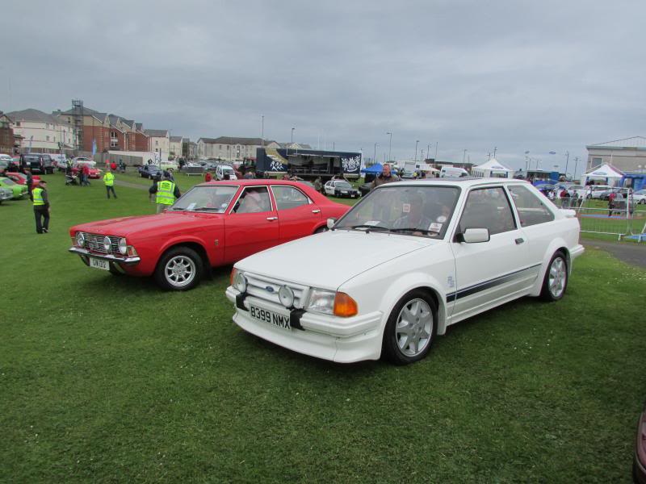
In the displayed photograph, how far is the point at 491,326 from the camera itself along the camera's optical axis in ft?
15.2

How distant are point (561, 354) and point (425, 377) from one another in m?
1.43

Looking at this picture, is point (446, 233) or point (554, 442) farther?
point (446, 233)

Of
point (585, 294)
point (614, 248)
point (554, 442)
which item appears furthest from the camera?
point (614, 248)

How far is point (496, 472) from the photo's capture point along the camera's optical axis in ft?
8.19

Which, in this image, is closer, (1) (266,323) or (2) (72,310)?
(1) (266,323)

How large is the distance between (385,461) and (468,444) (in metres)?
0.57

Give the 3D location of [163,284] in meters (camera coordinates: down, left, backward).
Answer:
(0.57, 2.15, -5.77)

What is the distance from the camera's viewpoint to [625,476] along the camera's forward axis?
96.7 inches

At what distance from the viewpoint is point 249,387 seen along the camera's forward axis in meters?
3.43

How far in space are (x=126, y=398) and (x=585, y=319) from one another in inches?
188

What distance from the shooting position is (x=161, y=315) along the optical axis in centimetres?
509

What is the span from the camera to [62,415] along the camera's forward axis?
120 inches

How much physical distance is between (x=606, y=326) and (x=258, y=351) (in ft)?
12.3

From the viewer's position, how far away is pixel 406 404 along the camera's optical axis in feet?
10.4

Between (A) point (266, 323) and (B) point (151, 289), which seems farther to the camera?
(B) point (151, 289)

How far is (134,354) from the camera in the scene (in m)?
4.05

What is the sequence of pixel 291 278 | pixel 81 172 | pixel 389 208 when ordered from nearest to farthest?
pixel 291 278
pixel 389 208
pixel 81 172

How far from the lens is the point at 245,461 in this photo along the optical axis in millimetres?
2604

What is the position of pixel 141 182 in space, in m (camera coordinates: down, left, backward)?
(-5.45, 16.63, -39.38)

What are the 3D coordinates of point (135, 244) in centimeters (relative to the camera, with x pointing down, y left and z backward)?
(3, 235, -538)

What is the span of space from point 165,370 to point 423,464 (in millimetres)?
2291

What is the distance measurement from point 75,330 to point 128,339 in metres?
0.72
